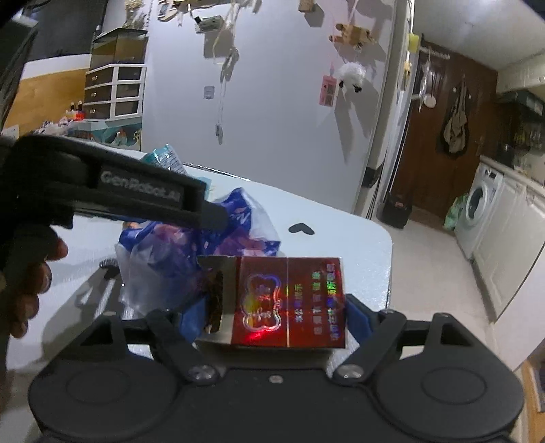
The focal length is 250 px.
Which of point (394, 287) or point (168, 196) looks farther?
point (394, 287)

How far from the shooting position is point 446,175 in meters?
2.332

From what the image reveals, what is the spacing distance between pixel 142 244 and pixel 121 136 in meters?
1.301

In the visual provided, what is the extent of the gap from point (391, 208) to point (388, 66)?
1676mm

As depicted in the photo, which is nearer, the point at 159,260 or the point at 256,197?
the point at 159,260

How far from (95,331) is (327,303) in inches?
3.99

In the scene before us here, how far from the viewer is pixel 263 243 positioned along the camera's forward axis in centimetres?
16.7

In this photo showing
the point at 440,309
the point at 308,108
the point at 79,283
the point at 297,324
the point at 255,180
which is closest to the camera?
the point at 297,324

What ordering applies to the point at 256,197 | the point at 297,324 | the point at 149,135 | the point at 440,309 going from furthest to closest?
1. the point at 440,309
2. the point at 149,135
3. the point at 256,197
4. the point at 297,324

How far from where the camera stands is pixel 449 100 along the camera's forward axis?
198.2 centimetres

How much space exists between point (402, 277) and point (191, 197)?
1691 mm

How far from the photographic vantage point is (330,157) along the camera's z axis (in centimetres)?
82.3

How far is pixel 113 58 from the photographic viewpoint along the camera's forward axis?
794 millimetres

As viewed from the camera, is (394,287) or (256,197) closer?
(256,197)

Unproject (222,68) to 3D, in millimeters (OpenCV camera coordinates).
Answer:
(-223, -672, 833)

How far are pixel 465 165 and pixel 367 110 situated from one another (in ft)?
7.776

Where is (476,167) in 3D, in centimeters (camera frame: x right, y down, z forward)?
(223.0, -78.1, 212.3)

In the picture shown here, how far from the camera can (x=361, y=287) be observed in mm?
207

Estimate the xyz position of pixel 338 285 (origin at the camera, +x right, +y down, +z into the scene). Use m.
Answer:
(0.030, 0.024, 0.123)

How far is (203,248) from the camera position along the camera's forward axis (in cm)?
14.6

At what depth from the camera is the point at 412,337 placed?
0.078 metres

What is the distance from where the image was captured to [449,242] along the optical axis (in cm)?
209.8

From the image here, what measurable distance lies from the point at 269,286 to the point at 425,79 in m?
2.841
